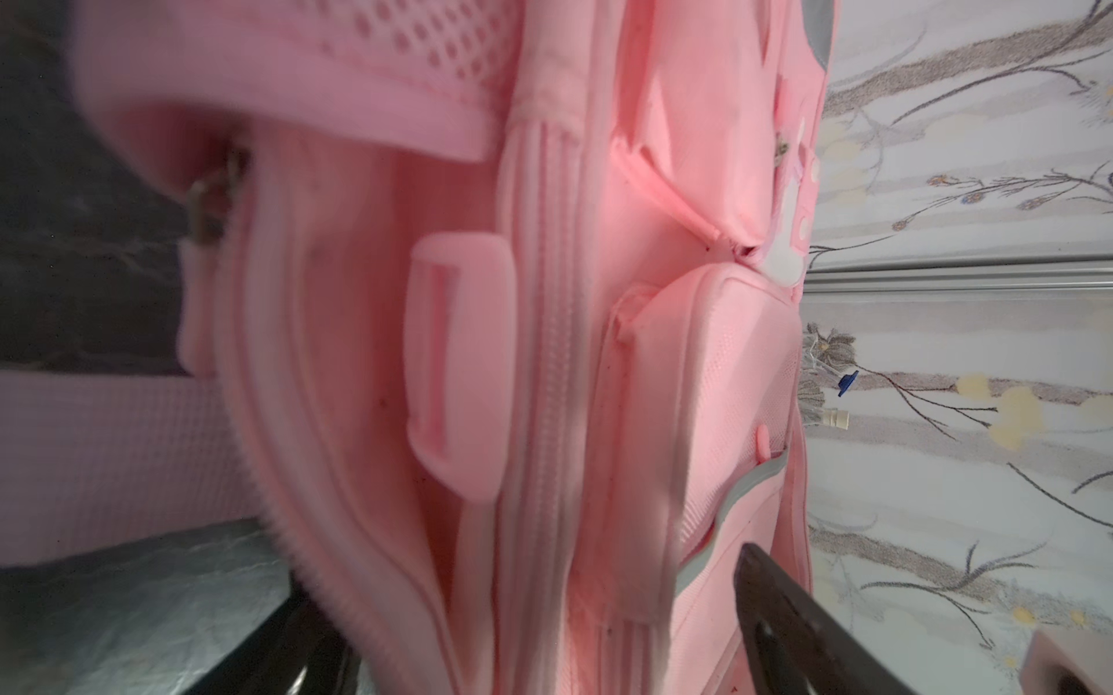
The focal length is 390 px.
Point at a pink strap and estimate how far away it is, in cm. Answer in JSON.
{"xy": [117, 450], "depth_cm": 8.3}
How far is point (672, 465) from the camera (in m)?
0.092
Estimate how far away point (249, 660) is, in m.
0.061
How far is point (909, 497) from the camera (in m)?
0.601
